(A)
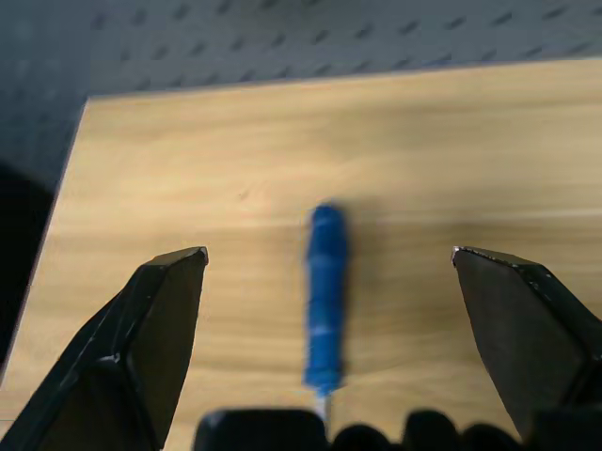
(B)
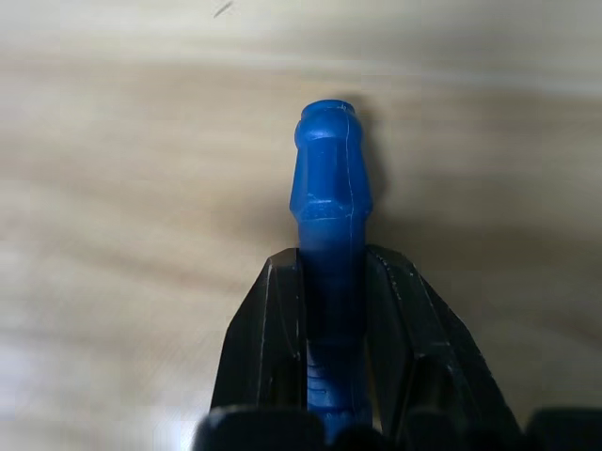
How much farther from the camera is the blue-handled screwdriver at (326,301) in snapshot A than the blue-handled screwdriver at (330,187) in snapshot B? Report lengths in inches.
3.3 inches
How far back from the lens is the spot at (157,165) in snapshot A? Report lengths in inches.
about 9.5 inches
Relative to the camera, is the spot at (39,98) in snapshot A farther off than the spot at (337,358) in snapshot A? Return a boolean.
true
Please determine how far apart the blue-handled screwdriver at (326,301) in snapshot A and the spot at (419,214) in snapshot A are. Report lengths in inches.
about 2.7 inches
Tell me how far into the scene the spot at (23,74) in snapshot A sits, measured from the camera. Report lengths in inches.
about 10.0 inches
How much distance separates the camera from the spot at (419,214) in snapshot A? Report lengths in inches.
about 7.7 inches
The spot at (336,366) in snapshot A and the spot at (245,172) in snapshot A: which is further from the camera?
the spot at (245,172) in snapshot A
